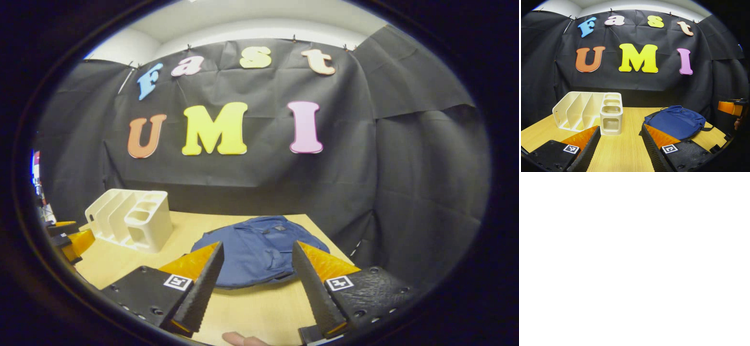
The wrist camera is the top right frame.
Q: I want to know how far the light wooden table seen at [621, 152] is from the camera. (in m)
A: 0.229
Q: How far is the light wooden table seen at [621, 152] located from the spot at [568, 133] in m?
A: 0.260
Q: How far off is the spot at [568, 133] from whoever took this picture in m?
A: 0.255
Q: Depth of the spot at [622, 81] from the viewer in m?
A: 0.744
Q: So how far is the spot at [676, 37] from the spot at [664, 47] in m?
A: 0.210
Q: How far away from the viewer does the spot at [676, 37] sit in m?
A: 0.695
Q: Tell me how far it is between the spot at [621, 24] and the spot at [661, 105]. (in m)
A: 0.996
